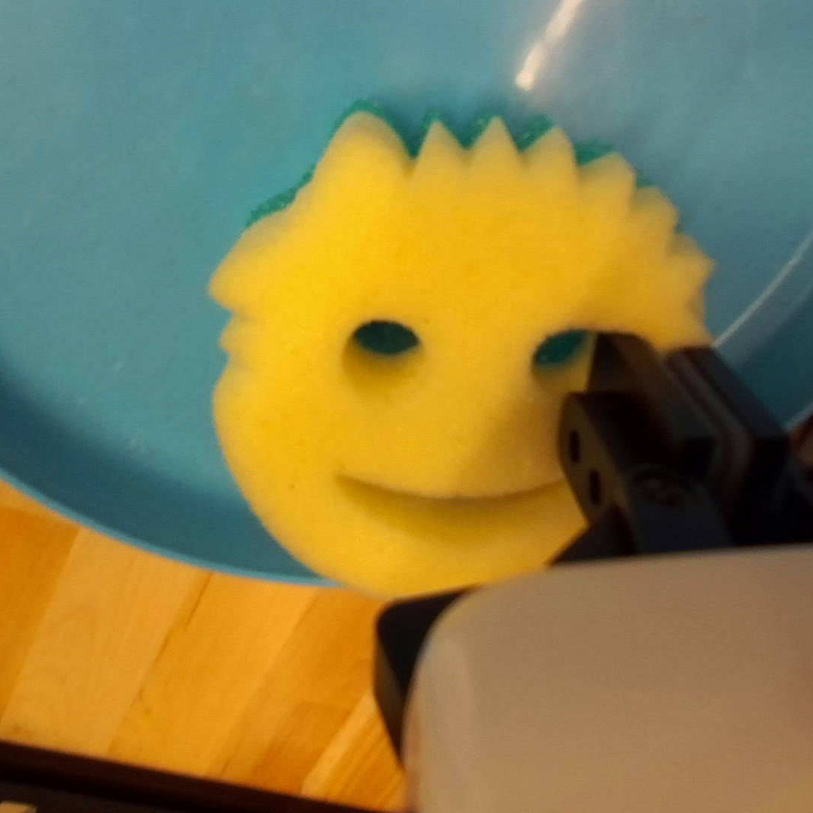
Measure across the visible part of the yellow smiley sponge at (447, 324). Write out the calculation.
Real size ≈ 9.4 cm
Opposite edges: (294, 555), (570, 142)
Size in the image = √((570 − 294)² + (555 − 142)²) = 497 px
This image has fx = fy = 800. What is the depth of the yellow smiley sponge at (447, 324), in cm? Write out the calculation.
Depth = focal length × real size / size in the image = 800 × 9.4 / 497 = 15.1 cm
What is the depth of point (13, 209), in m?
0.169
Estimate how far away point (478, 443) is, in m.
0.156
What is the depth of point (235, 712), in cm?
26.3
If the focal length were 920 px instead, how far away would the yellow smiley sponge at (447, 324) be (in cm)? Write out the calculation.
Depth = focal length × real size / size in the image = 920 × 9.4 / 497 = 17.4 cm
